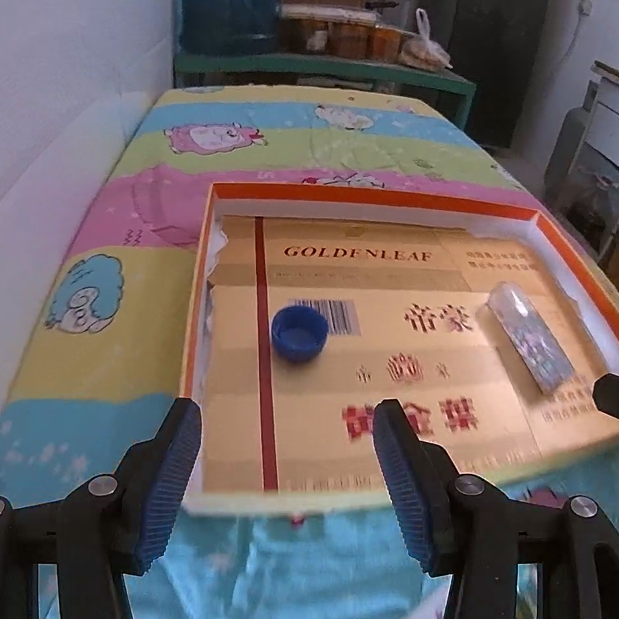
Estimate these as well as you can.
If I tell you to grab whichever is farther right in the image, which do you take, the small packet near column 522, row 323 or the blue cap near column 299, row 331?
The small packet

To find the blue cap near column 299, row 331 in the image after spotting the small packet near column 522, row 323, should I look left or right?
Left

